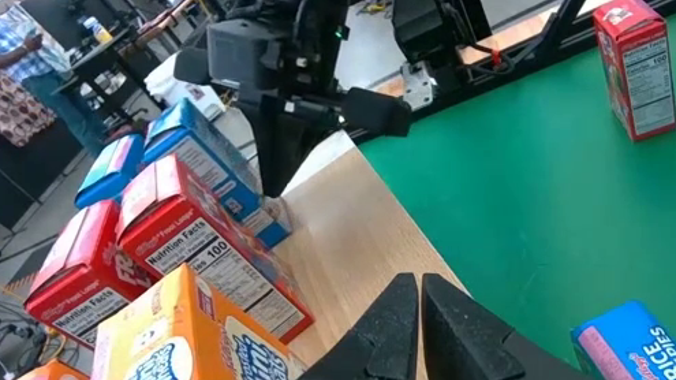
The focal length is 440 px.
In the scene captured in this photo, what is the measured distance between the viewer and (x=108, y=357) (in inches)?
5.80

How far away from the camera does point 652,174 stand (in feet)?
1.302

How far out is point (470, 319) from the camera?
75 mm

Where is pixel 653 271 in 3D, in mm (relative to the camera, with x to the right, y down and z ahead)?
(256, 66, 332)

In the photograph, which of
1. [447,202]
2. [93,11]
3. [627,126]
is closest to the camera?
[627,126]

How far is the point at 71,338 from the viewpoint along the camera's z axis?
241mm

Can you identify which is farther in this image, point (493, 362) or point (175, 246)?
point (175, 246)

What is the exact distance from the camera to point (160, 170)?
26.8cm

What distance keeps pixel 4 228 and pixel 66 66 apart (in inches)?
86.25

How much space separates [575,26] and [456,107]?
0.197 metres

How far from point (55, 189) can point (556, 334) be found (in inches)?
240.79

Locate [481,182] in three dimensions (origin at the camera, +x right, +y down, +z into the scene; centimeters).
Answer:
(17.2, -0.9, 51.8)

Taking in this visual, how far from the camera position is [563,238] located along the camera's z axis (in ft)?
1.316

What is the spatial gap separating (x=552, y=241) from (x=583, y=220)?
0.036 meters

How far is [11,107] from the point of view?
531.9 cm

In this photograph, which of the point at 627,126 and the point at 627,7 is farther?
the point at 627,126

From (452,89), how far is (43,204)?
5.682m

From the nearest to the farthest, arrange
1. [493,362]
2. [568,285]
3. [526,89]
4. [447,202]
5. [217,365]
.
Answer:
[493,362] → [217,365] → [568,285] → [447,202] → [526,89]

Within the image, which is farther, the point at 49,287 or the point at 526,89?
the point at 526,89

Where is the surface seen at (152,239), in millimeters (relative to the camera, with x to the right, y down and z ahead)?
(-92, 25, 230)

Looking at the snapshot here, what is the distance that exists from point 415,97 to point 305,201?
373 millimetres

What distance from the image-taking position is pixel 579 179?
440mm

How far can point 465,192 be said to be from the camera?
521 millimetres
